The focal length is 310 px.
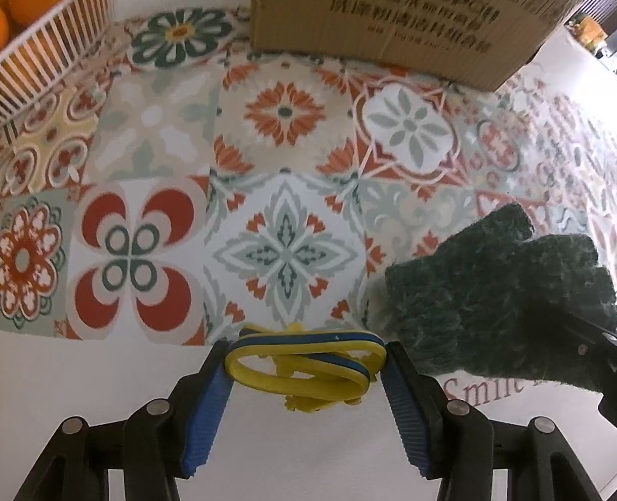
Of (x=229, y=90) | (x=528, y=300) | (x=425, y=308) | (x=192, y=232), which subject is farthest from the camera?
(x=229, y=90)

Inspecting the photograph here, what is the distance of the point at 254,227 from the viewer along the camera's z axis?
6.94 inches

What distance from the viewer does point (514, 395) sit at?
0.18 metres

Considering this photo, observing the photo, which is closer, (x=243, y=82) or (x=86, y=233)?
(x=86, y=233)

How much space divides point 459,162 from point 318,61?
136 mm

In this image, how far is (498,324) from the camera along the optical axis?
0.422 feet

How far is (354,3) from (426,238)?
0.556 ft

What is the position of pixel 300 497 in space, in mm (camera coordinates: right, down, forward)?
(-5, 146, 142)

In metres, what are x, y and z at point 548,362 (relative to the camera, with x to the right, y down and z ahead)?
(0.114, 0.051, 0.108)

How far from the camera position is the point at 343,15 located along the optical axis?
17.2cm

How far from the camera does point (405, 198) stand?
0.647ft

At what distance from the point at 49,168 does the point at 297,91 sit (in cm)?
19.3

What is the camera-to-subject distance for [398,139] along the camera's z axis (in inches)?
8.20

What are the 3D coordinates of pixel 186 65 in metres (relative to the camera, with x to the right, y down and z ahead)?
(-0.095, -0.146, 0.199)

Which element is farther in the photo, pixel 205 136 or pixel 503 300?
pixel 205 136

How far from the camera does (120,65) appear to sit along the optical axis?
192 mm

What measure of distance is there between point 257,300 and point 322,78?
0.559 ft

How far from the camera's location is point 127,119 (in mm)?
181

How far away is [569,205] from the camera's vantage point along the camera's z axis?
0.765 feet

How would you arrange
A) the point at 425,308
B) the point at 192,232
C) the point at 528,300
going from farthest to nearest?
1. the point at 192,232
2. the point at 425,308
3. the point at 528,300

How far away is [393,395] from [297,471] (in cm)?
9.7

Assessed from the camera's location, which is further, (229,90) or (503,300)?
(229,90)

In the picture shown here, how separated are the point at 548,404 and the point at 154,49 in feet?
1.47
